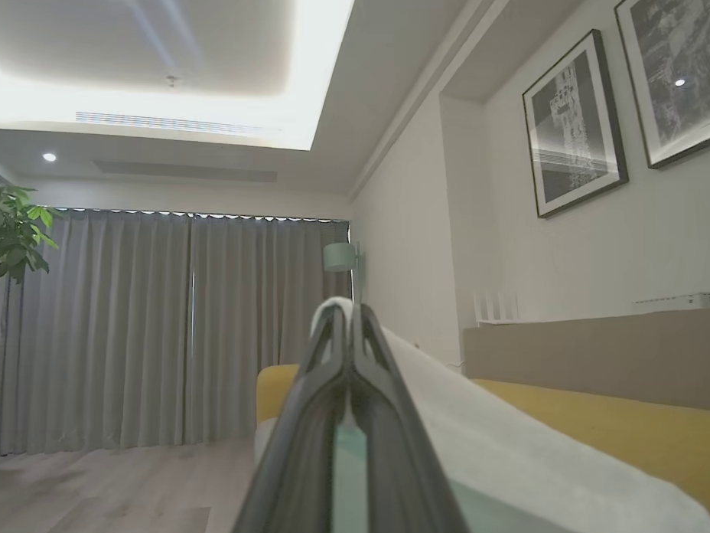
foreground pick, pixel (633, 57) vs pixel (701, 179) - Pixel (701, 179)
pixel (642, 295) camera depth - 1.26m
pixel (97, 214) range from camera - 3.33m
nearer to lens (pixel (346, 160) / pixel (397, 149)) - Pixel (397, 149)
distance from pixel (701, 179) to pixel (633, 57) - 0.53m
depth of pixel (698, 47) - 1.12m
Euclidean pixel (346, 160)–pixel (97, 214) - 2.31m
